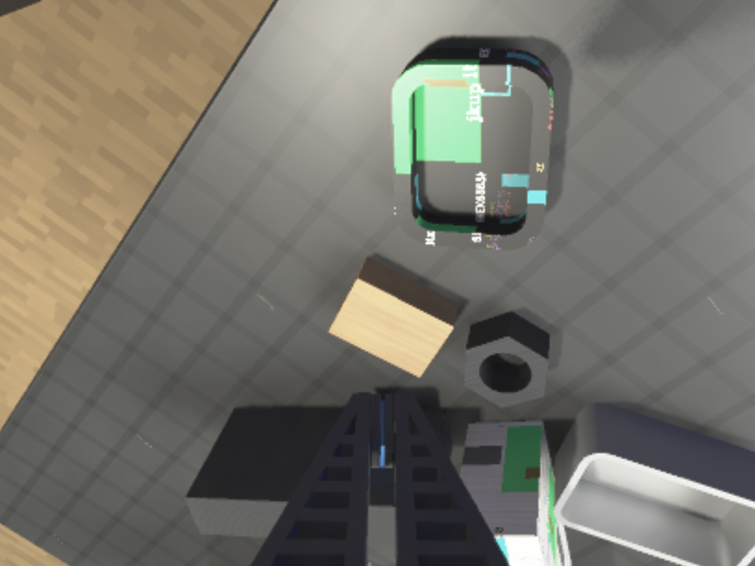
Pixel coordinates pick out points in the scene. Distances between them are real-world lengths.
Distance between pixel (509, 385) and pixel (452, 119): 13.7 centimetres
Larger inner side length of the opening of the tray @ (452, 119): 6.5 centimetres
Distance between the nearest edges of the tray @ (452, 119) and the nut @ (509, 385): 4.7 centimetres
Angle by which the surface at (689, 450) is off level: 90°
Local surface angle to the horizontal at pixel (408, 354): 0°
